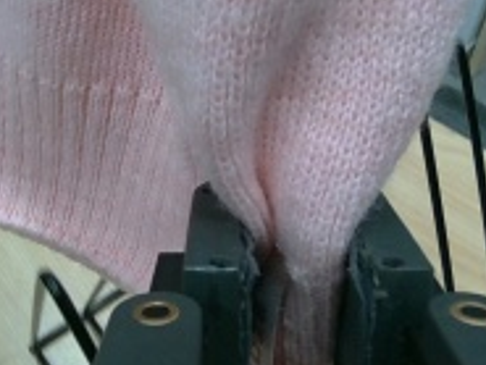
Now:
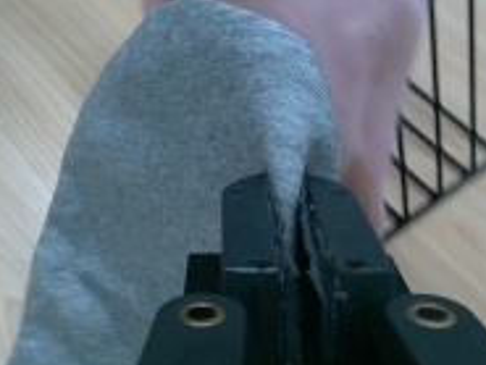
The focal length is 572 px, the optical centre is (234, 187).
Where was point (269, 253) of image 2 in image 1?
on the gripper
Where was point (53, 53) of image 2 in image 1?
out of view
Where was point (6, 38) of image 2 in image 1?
out of view
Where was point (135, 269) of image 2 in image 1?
out of view
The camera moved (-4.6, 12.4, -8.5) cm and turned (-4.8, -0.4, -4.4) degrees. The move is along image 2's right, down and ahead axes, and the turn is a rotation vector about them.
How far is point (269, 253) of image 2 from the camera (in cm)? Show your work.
In image 1: it moves with the camera, so can't triangulate
Estimated depth ≈ 8.4 cm
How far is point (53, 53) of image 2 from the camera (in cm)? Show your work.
In image 1: out of view, so can't triangulate
Estimated depth ≈ 40.5 cm
